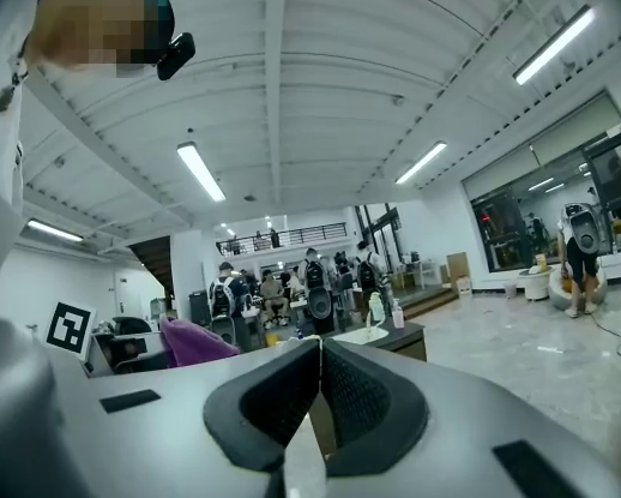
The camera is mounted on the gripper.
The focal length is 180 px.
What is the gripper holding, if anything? The gripper doesn't appear to be holding anything.
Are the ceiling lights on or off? They are on.
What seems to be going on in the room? Several people wearing backpack-like gear are standing around work areas, but their exact task isn't clear.
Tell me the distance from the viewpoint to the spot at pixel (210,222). About 3.39 m from the camera.
